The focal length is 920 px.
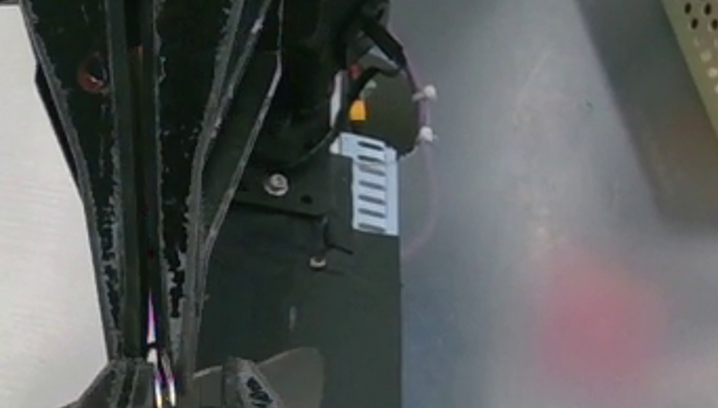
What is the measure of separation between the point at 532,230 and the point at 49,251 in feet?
1.037

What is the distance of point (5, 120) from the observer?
52.2 cm

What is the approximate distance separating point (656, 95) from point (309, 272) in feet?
1.113

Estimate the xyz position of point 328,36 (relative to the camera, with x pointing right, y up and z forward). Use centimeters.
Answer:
(-1.9, 8.9, 50.3)

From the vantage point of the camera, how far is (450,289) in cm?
58.1

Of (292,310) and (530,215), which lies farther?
(530,215)

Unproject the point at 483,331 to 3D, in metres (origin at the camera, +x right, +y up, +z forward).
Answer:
(0.073, -0.078, 0.574)

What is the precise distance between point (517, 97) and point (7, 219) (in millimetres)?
375

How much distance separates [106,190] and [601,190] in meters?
0.565

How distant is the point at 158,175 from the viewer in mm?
144

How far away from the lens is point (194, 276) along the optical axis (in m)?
0.152

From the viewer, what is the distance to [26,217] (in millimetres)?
495

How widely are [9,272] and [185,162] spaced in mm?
372

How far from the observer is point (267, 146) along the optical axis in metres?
0.566

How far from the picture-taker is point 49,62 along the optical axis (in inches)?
5.43

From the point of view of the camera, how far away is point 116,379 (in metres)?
0.126

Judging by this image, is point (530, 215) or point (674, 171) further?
point (674, 171)

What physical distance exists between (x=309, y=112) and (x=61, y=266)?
0.606 feet

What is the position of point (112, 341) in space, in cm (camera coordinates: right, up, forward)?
(-4.3, -2.4, 15.4)

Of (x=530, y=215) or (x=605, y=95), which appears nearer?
(x=530, y=215)

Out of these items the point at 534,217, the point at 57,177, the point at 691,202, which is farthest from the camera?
the point at 691,202

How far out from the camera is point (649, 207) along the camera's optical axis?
68.0 centimetres

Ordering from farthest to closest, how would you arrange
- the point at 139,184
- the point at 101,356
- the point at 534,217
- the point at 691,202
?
the point at 691,202, the point at 534,217, the point at 101,356, the point at 139,184
